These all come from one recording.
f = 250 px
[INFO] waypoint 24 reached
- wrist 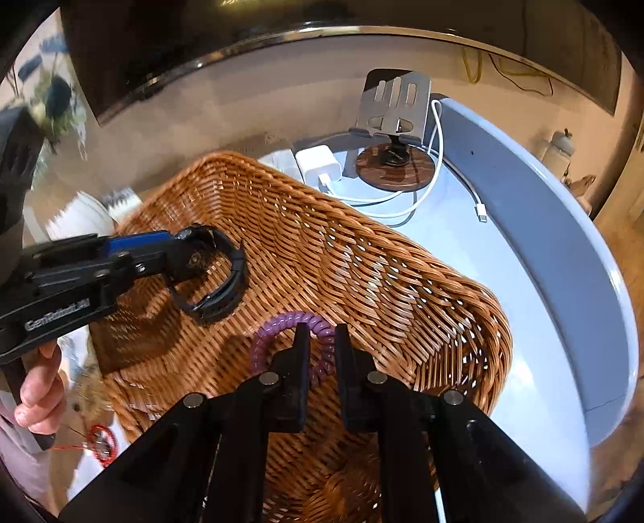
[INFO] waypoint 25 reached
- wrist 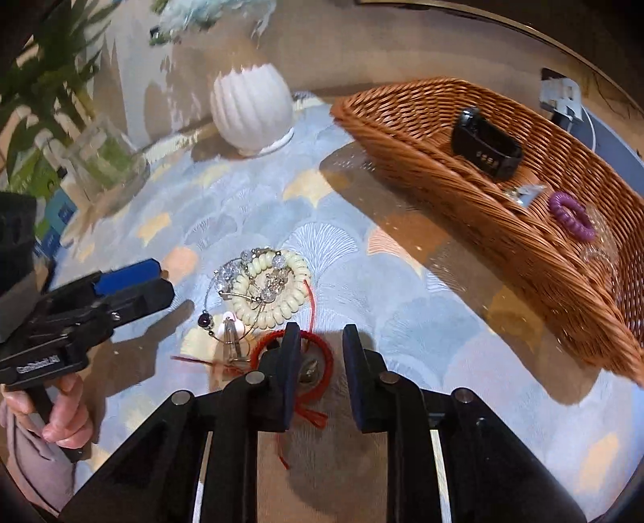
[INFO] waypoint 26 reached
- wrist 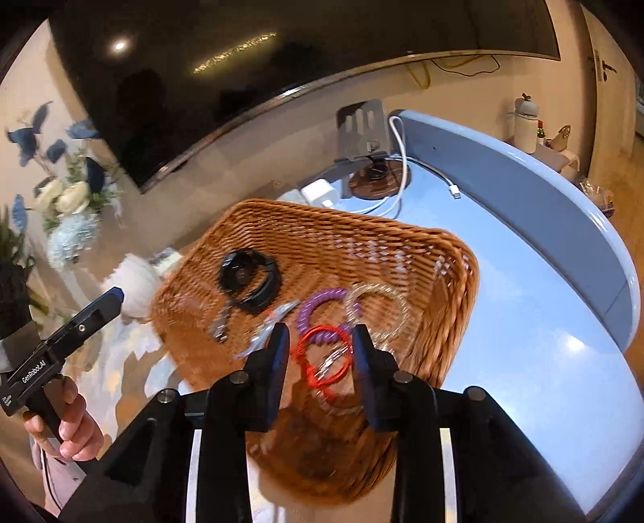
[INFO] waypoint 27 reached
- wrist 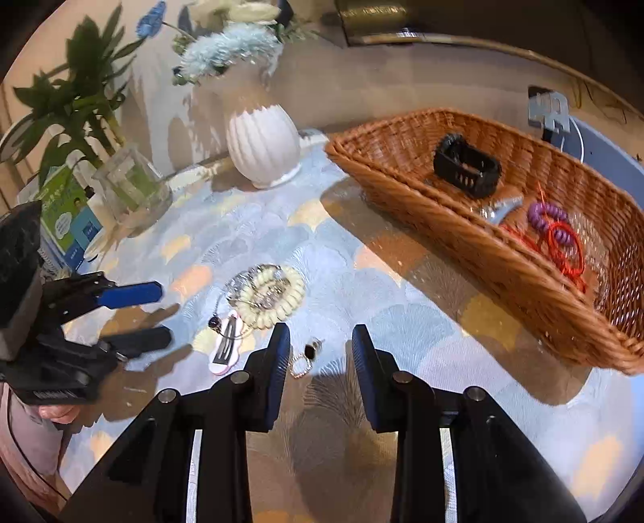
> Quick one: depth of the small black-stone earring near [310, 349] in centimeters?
15.2
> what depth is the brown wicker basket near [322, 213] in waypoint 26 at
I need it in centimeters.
22.7
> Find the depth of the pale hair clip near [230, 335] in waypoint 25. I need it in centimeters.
14.7
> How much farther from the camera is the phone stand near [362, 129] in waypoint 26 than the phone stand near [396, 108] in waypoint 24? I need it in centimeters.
8.3
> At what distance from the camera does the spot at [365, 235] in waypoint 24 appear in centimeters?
13.7
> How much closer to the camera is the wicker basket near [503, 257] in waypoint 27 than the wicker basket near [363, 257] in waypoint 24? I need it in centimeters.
5.6
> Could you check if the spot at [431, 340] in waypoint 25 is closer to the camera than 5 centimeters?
no
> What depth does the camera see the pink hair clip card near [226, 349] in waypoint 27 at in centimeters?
16.6
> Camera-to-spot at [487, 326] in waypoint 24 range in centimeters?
9.6
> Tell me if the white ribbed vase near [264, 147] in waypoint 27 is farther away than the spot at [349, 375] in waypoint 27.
yes
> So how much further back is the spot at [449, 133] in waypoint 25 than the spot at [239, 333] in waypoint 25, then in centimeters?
6.2
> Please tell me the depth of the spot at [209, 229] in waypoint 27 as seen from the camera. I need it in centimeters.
29.1
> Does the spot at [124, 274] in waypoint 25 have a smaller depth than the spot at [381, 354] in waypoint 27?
no
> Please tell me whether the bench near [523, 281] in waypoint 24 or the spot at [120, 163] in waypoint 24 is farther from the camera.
spot at [120, 163] in waypoint 24
